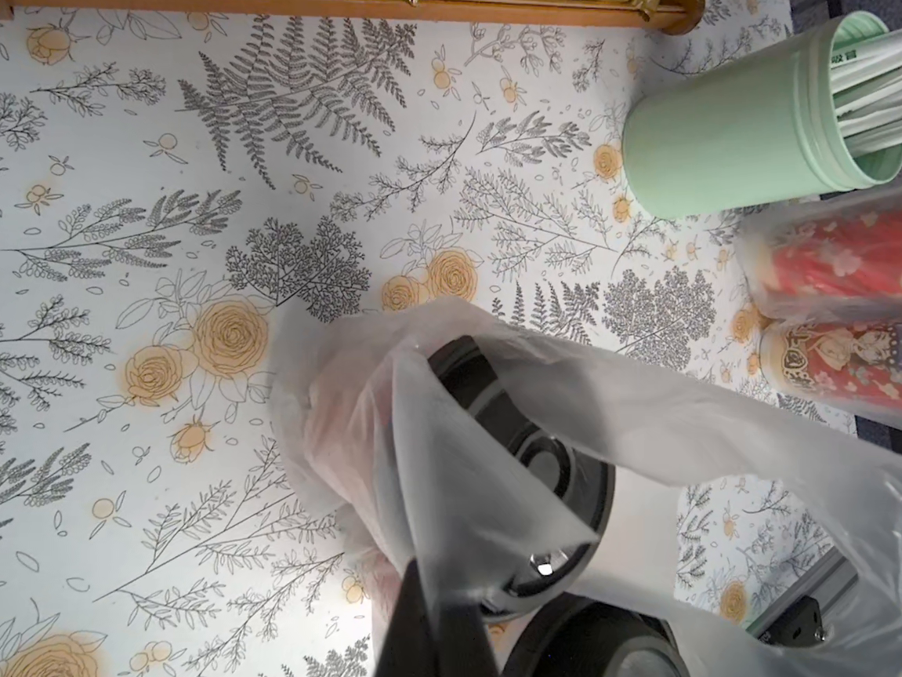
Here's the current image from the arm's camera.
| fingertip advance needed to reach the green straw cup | 303 mm |
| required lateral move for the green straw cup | right |
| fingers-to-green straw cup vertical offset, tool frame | 4 mm up |
